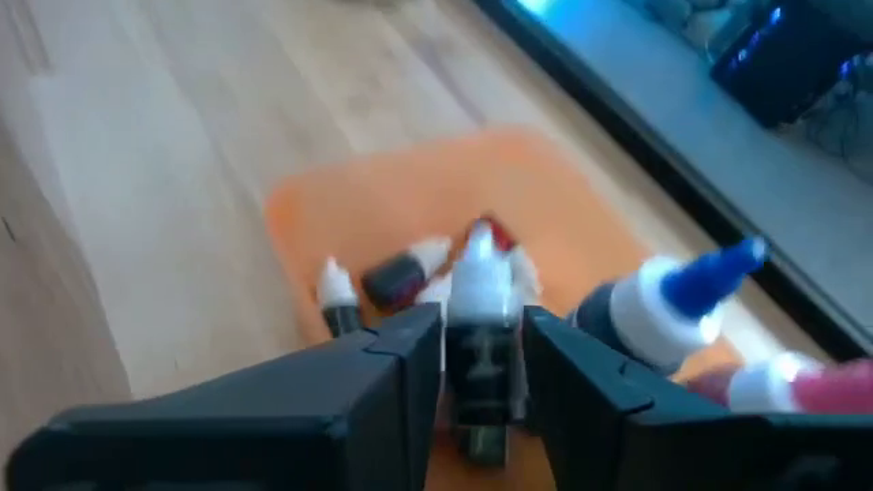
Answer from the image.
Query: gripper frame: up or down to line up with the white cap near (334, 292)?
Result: In the gripper frame, pointing straight at the white cap near (334, 292) requires the gripper to move down.
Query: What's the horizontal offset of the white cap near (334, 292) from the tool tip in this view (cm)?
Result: The side offset from the fingertips to the white cap near (334, 292) works out to 5.5 centimeters to the left.
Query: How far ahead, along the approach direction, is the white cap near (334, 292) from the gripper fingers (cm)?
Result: Moving straight along its axis, the tool tip reaches the level of the white cap near (334, 292) after 6.4 centimeters.
